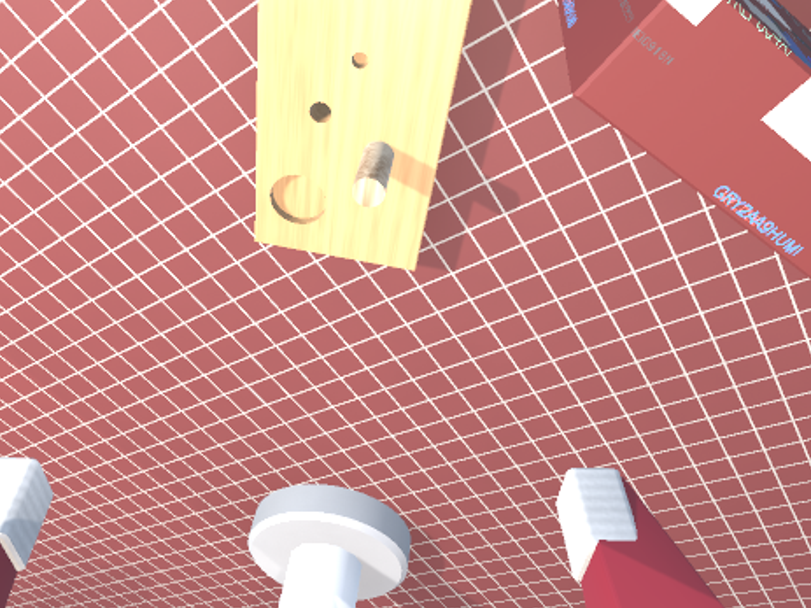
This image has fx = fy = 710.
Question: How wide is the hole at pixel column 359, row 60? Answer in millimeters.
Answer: 5 mm.

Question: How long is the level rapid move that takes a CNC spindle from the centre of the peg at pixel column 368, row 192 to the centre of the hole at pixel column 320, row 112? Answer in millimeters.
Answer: 23 mm.

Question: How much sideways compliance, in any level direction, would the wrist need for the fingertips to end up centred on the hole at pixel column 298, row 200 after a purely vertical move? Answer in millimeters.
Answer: 44 mm.

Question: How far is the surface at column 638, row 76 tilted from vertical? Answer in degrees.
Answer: 90°.

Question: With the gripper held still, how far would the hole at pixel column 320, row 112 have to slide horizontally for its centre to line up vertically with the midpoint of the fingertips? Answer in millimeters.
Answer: 23 mm.

